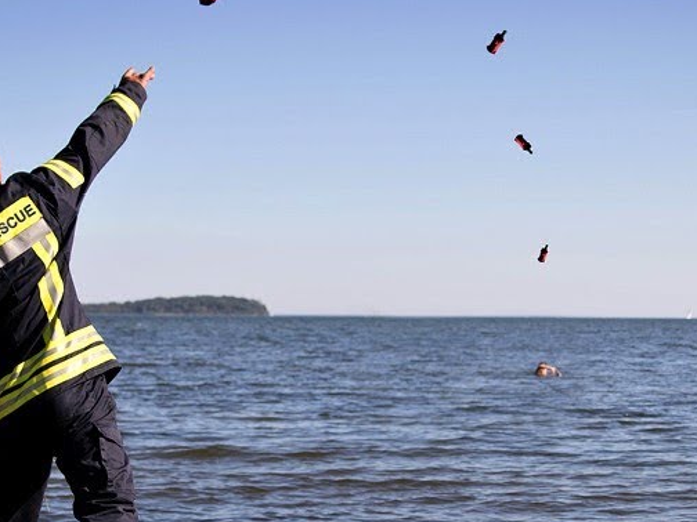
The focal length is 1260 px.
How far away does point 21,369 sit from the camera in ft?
13.9

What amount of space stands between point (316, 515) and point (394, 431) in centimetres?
811

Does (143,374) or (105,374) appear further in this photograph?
(143,374)

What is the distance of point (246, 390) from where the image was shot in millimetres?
30474

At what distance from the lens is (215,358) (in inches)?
2054

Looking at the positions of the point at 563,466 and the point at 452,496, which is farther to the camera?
the point at 563,466

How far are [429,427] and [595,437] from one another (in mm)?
2915

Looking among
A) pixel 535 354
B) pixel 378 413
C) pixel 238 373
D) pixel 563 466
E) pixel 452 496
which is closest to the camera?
pixel 452 496

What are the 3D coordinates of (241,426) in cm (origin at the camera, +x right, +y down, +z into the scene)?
(-178, 275, 2075)

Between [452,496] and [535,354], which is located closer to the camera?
[452,496]

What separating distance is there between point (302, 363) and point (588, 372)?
36.6 feet

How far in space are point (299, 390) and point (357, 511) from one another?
1884 centimetres

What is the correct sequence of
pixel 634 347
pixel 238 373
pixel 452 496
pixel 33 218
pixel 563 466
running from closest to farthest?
pixel 33 218 → pixel 452 496 → pixel 563 466 → pixel 238 373 → pixel 634 347

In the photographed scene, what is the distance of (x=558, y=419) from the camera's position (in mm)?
22139

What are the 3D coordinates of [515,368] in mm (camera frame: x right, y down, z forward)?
(5987, 3863, 45016)

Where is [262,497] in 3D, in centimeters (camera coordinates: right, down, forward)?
(-88, 243, 1277)

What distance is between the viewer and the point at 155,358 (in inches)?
2098

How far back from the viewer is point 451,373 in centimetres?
4031

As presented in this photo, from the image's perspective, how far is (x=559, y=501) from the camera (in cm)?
1219

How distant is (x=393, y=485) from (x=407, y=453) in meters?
2.97

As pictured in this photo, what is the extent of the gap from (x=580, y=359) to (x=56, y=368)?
4926cm

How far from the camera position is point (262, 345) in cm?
6968

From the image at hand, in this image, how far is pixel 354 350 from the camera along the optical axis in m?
64.0
